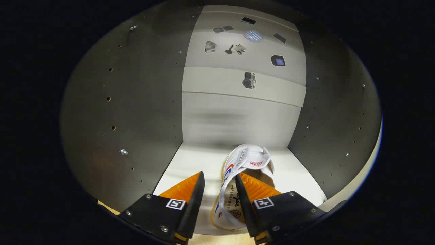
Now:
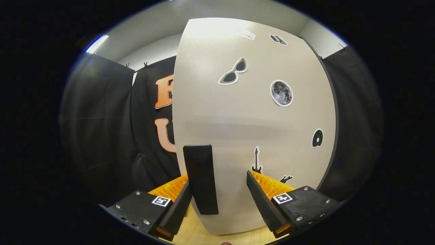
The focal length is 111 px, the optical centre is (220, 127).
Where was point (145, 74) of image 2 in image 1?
out of view
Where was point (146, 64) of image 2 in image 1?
out of view
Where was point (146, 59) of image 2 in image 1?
out of view
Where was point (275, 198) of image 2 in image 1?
on the gripper
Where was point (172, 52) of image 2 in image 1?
out of view
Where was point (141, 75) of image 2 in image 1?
out of view
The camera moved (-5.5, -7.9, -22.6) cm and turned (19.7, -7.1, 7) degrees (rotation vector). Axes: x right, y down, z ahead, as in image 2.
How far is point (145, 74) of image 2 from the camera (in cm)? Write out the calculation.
Same point in image 1: out of view, so can't triangulate
Depth ≈ 80.0 cm
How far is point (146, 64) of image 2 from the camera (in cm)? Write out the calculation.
Same point in image 1: out of view, so can't triangulate
Depth ≈ 81.4 cm
